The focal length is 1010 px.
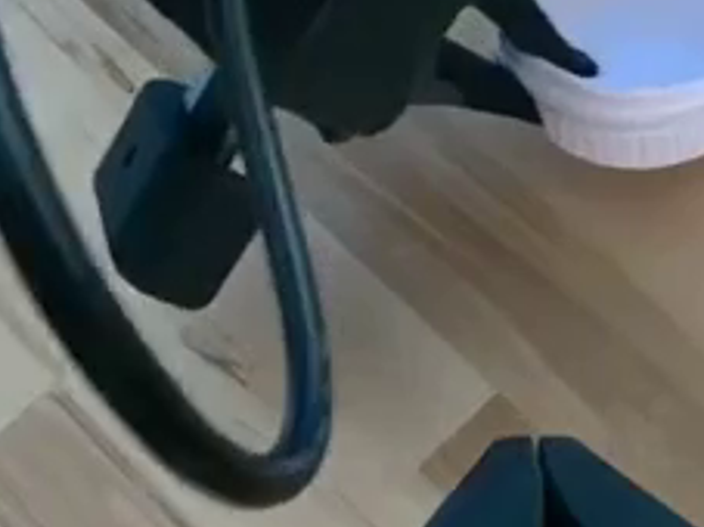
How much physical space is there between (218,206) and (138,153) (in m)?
0.023

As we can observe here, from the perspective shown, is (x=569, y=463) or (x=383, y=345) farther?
(x=383, y=345)

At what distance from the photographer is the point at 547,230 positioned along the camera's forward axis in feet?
0.994

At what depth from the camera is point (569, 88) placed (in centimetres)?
26.6

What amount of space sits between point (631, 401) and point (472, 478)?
19.8 centimetres

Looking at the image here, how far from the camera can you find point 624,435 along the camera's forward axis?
0.272 m

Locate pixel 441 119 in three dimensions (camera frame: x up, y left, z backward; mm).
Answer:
(47, -30, -327)

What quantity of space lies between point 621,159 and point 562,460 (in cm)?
18.7

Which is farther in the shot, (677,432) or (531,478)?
(677,432)

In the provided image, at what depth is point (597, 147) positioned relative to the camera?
0.270 metres

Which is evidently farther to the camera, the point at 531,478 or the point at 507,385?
the point at 507,385

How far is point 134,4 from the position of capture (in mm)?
376

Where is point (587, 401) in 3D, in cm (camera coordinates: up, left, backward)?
(-3.9, -6.8, -27.9)

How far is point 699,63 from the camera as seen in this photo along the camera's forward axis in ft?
0.869

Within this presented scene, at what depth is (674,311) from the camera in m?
0.284

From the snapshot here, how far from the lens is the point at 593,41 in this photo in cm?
28.5

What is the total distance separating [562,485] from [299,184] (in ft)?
0.811

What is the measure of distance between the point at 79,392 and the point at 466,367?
0.395ft

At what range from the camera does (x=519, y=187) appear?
311 mm

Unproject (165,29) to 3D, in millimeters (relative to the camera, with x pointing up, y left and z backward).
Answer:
(83, 65, -368)

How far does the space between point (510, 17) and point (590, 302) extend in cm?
8.7
